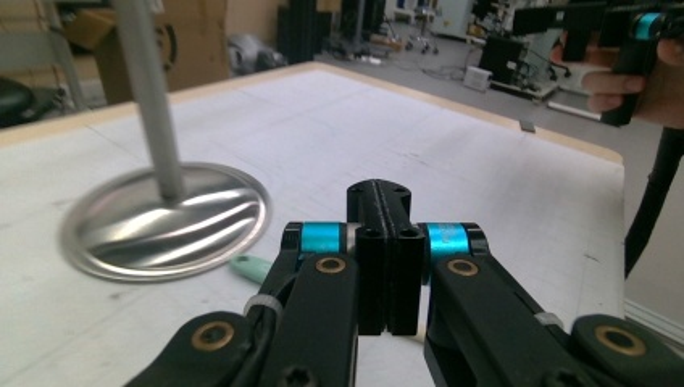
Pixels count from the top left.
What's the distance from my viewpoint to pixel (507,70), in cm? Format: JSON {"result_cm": 305}
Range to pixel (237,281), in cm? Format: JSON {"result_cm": 23}
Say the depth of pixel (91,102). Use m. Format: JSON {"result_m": 2.02}
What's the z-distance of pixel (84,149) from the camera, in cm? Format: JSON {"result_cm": 34}
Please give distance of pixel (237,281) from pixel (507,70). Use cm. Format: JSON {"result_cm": 340}
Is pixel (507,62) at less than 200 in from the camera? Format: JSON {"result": true}
